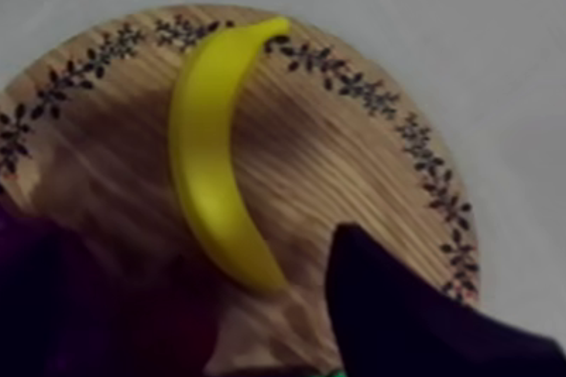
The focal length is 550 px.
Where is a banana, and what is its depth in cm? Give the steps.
Position in the image: (215, 154)
Opposite edges: (227, 272), (229, 28)
Apparent size = sqrt((229 - 227)**2 + (272 - 28)**2) = 244 px
True size ~ 12.6 cm
Distance from the camera = focal length * true size / apparent size = 550 * 12.6 / 244 = 28.4 cm
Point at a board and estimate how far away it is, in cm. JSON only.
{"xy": [393, 112], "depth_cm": 30.9}
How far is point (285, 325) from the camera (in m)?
0.28
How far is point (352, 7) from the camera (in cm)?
33.3
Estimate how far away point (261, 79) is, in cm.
30.9
